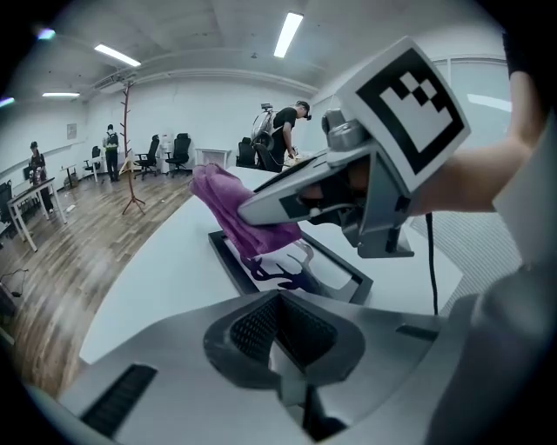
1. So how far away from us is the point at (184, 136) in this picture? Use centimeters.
About 288.0 centimeters
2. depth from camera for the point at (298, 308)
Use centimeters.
About 6.2 centimeters
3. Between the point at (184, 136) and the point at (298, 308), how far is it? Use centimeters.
About 463.5 centimeters
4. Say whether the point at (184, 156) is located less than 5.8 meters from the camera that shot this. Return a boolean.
True
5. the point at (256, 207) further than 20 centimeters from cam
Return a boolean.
False
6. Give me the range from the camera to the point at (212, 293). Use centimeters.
About 12.2 centimeters
